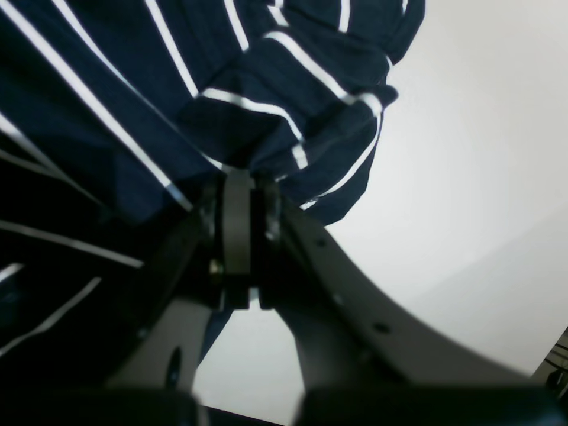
> Could you figure out which of the spot at (424, 117) and the spot at (370, 46) is farther away? Tell me briefly.
My answer is the spot at (424, 117).
> Depth-wise, which is further back, the spot at (554, 74) or the spot at (355, 118)? Tell me briefly.
Probably the spot at (554, 74).
> Determine whether the spot at (191, 68) is located at a distance greater than 3 inches from the camera. Yes or no?
yes
> What's the depth to the spot at (300, 74), in inches? Tell me briefly.
About 5.5 inches from the camera.
> Need depth of the spot at (262, 122) from the camera. (in inches) Tell me briefly.
5.2 inches, roughly.
